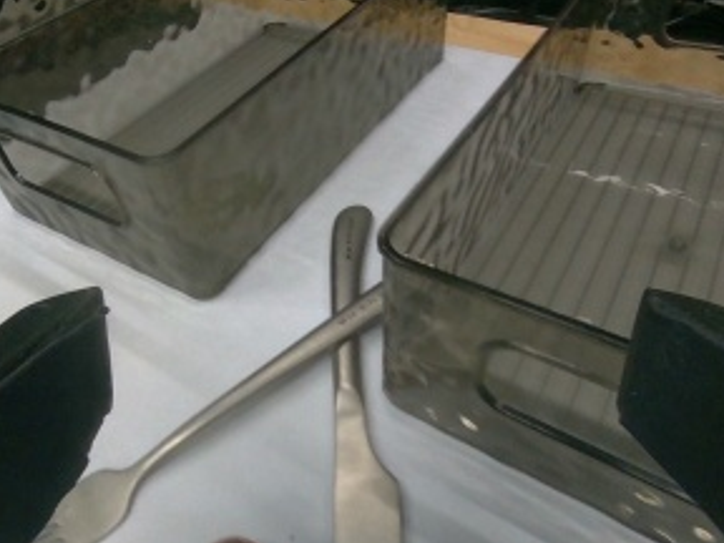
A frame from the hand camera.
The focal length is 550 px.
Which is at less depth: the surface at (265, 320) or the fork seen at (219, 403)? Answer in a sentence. When the surface at (265, 320) and the fork seen at (219, 403) are compared by distance to the camera, the closer is the fork seen at (219, 403).
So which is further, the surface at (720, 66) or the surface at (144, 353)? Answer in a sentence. Between the surface at (144, 353) and the surface at (720, 66), the one that lies farther from the camera is the surface at (720, 66).
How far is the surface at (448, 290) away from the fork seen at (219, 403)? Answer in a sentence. The Euclidean distance from the surface at (448, 290) to the fork seen at (219, 403) measures 9.9 cm.
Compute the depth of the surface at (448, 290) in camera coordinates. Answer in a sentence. From the viewpoint of this photo, the surface at (448, 290) is 13.8 cm away.
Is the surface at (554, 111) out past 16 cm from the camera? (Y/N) Y.
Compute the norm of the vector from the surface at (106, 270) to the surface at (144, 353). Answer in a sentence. In the real scene, the surface at (106, 270) and the surface at (144, 353) are separated by 5.8 cm, point to point.
